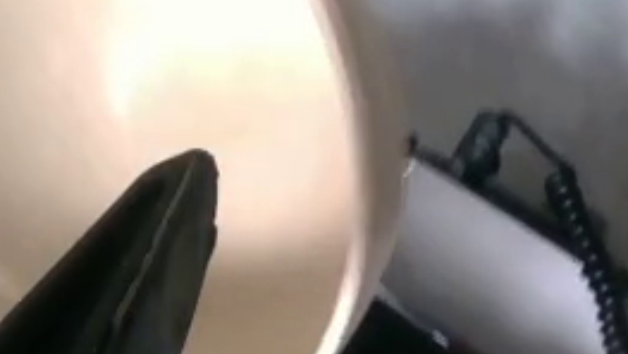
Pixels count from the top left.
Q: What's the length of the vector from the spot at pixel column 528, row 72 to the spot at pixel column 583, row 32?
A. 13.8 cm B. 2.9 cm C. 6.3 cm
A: C. 6.3 cm
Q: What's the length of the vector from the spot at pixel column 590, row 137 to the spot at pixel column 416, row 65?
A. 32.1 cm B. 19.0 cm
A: B. 19.0 cm
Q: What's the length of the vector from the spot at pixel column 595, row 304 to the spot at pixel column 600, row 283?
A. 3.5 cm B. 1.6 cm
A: B. 1.6 cm
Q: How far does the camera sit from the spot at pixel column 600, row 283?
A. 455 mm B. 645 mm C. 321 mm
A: A. 455 mm
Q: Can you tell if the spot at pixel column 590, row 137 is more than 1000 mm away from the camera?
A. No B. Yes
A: A. No
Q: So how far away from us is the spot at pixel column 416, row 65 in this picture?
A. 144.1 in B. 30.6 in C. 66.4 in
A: B. 30.6 in
